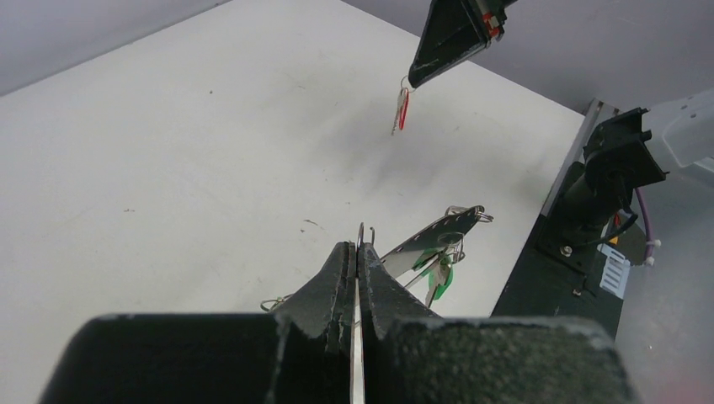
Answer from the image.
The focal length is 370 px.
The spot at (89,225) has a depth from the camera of 40.1 cm.
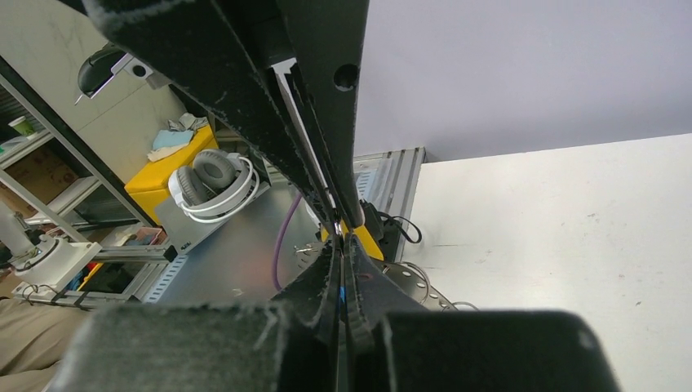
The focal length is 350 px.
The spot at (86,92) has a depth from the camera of 54.6 cm.
